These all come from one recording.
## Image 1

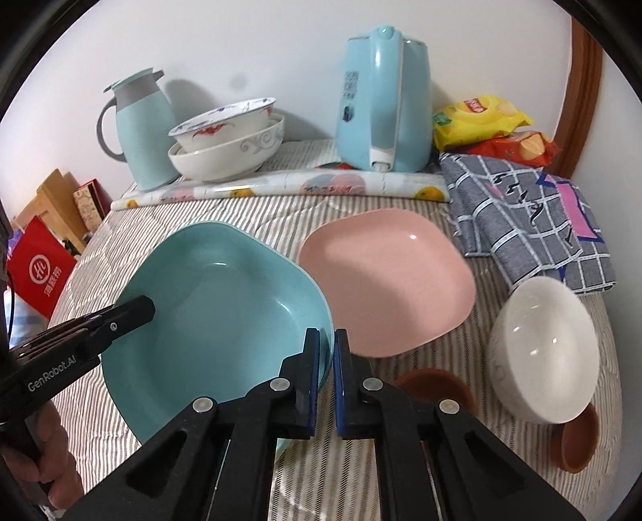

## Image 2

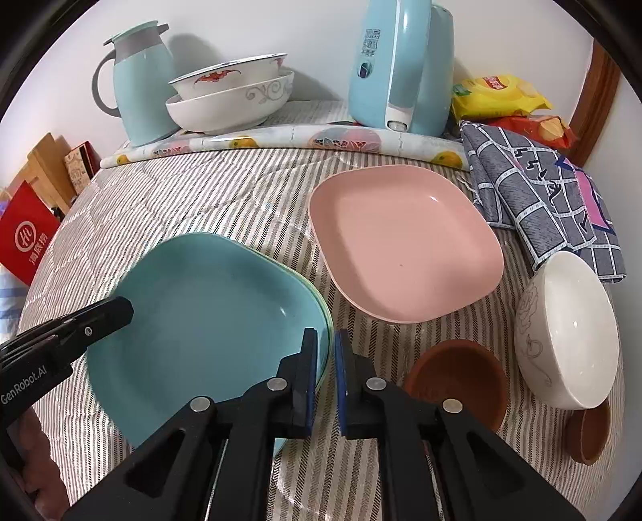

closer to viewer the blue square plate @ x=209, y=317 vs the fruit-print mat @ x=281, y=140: The blue square plate.
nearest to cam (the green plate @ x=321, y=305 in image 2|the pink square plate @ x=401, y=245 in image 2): The green plate.
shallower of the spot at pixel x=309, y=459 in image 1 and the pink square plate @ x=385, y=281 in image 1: The spot at pixel x=309, y=459 in image 1.
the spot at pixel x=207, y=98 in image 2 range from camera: 208 mm.
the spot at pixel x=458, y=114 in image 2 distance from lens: 264 mm.
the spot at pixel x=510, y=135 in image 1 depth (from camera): 251 mm.
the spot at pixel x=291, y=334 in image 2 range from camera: 149 mm.
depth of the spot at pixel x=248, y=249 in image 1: 149 mm.
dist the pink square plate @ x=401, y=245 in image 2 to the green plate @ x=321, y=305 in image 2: 98 mm.
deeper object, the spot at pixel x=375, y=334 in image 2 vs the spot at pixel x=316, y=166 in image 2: The spot at pixel x=316, y=166 in image 2.
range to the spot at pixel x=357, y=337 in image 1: 201 mm.
